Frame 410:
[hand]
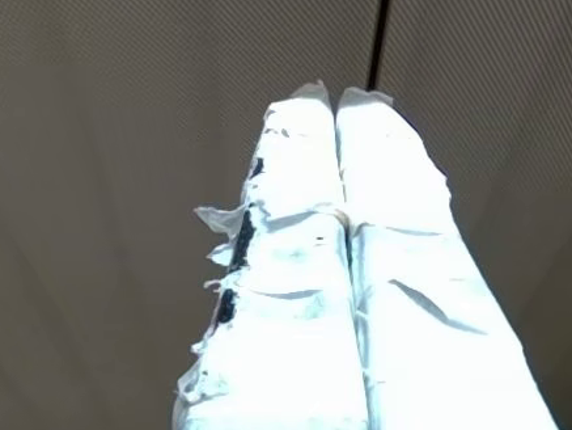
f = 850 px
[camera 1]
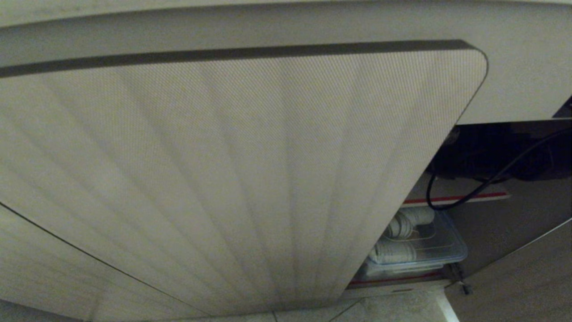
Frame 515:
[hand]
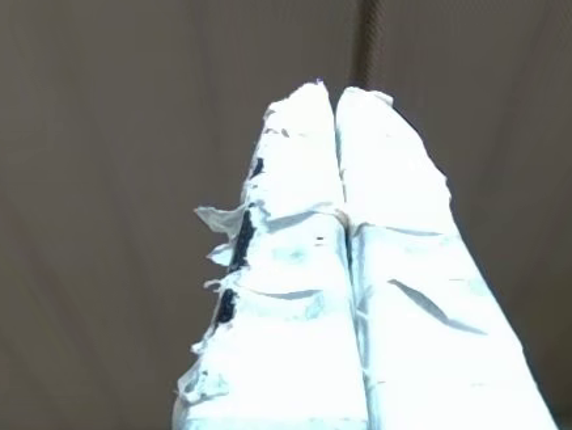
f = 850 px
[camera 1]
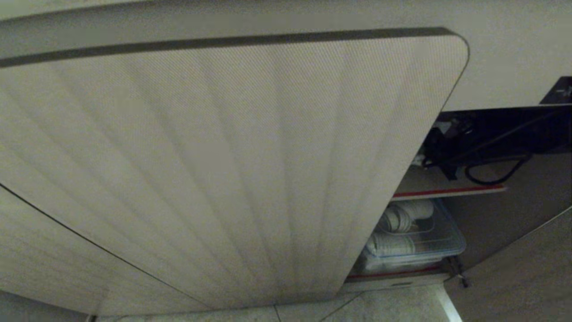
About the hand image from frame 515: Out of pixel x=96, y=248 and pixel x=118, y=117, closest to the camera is pixel x=118, y=117.
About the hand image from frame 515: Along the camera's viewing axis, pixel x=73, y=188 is 357mm out.
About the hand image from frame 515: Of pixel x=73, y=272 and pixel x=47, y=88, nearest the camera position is pixel x=47, y=88.
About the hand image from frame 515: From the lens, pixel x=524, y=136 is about 340mm away.
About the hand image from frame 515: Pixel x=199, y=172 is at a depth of 351mm.
